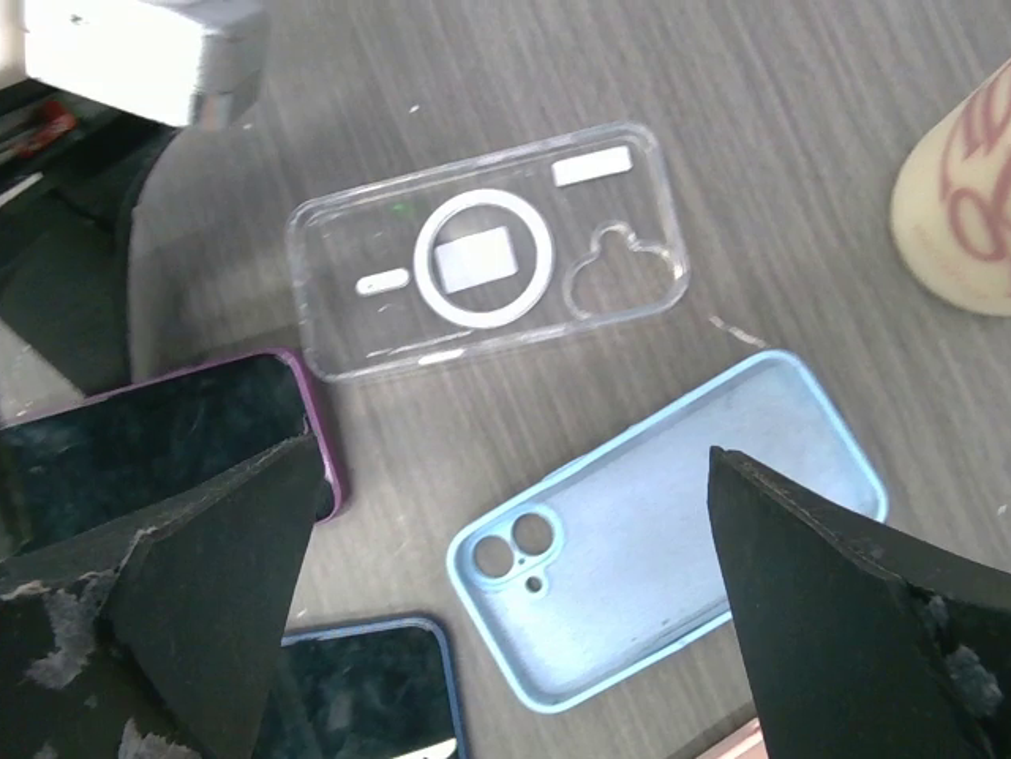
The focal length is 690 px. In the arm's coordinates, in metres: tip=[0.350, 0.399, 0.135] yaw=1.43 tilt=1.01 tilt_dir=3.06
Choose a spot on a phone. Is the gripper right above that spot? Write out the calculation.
Phone: at (364, 699)
Going straight down, the gripper lands at: (542, 462)
Offset right in the image ≈ -0.067 m
Offset up in the image ≈ -0.090 m
Image right, in the arm's axes = (cos(yaw), sin(yaw)) = (cos(1.43), sin(1.43)) = (0.140, 0.990)
Image up, in the arm's axes = (-sin(yaw), cos(yaw)) = (-0.990, 0.140)
Move = offset right * image right + offset up * image up = -0.067 * (0.140, 0.990) + (-0.090) * (-0.990, 0.140) = (0.080, -0.079) m
Goal = tip + move = (0.350, 0.399) + (0.080, -0.079) = (0.430, 0.320) m
Distance to move = sqrt(0.080^2 + (-0.079)^2) = 0.112 m
Lined up (within 0.02 m)? 0.112 >= 0.02, so no
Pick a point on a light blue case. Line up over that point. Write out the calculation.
Light blue case: at (601, 601)
Going straight down, the gripper lands at: (542, 462)
Offset right in the image ≈ 0.022 m
Offset up in the image ≈ -0.051 m
Image right, in the arm's axes = (cos(yaw), sin(yaw)) = (cos(1.43), sin(1.43)) = (0.140, 0.990)
Image up, in the arm's axes = (-sin(yaw), cos(yaw)) = (-0.990, 0.140)
Move = offset right * image right + offset up * image up = 0.022 * (0.140, 0.990) + (-0.051) * (-0.990, 0.140) = (0.054, 0.015) m
Goal = tip + move = (0.350, 0.399) + (0.054, 0.015) = (0.404, 0.414) m
Distance to move = sqrt(0.054^2 + 0.015^2) = 0.056 m
Lined up to begin with (within 0.02 m)? 0.056 >= 0.02, so no
